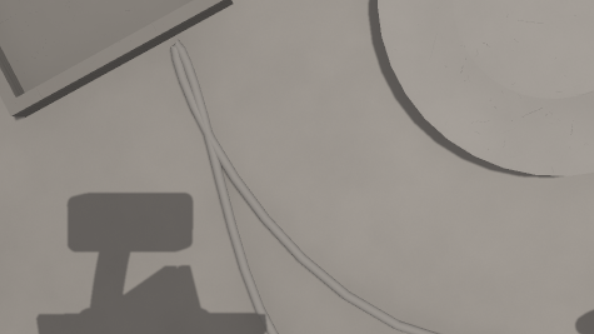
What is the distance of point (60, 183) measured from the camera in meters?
0.356

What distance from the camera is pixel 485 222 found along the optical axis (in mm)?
338

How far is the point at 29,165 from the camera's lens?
0.357 m

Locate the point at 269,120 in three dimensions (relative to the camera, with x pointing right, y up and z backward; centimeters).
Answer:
(-1.5, 2.5, -34.5)

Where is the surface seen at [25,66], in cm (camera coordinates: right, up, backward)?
(-15.1, 5.6, -35.1)

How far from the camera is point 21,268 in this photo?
1.181 ft

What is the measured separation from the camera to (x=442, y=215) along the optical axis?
34.0 centimetres

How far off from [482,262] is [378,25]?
0.140m

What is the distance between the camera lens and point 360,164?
13.46 inches

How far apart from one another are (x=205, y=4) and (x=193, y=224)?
0.393 ft

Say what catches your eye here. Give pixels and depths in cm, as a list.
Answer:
- plate (548, 50): 32.7 cm

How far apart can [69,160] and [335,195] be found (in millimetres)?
152

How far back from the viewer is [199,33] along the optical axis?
345mm

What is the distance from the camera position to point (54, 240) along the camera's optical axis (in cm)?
35.8

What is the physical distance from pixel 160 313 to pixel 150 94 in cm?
12.4
